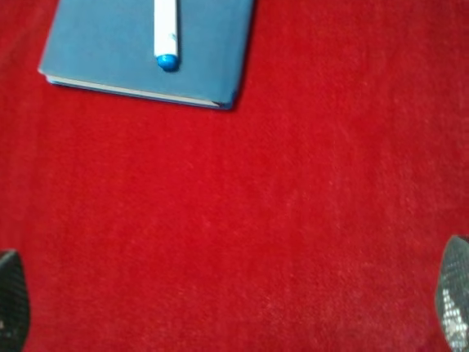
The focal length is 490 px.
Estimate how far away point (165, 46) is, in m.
0.37
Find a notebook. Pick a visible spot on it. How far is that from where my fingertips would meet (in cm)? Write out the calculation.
Where the fingertips would meet: at (225, 280), depth: about 12.4 cm
Notebook: at (102, 24), depth: about 39.0 cm
Ahead = object depth - fingertip depth = 39.0 - 12.4 = 26.6 cm
Right of the fingertips: about -8.9 cm
Down from the fingertips: about -13.5 cm
Total distance = sqrt(ahead^2 + right^2 + down^2) = sqrt(26.6^2 + (-8.9)^2 + (-13.5)^2) = 31.1 cm
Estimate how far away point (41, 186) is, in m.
0.37
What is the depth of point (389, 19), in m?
0.42
